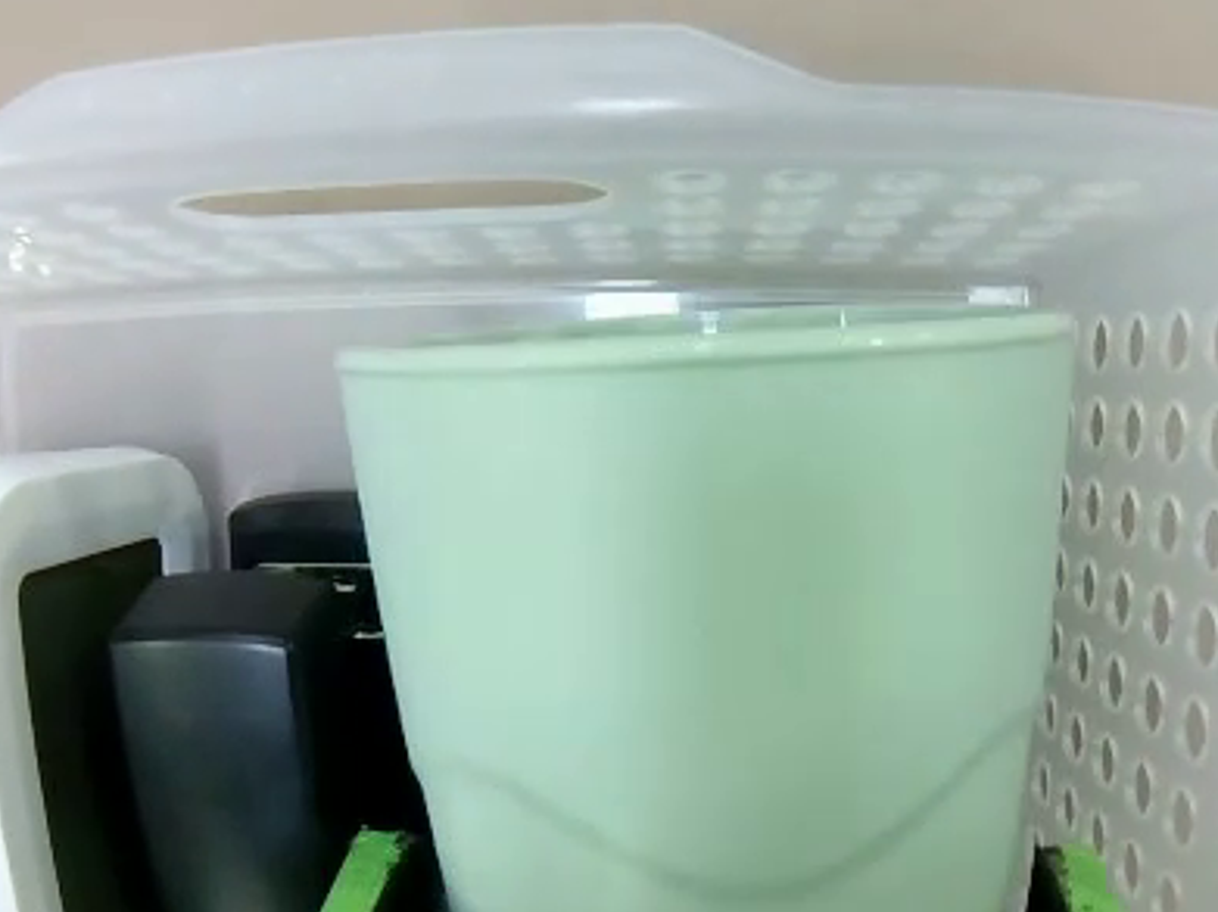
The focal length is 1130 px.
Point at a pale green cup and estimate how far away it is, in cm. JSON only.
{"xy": [714, 564], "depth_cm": 8.7}
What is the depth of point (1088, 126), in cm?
10.7
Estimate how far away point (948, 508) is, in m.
0.093
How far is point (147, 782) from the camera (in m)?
0.138
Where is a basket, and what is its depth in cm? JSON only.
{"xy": [119, 222], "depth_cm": 13.6}
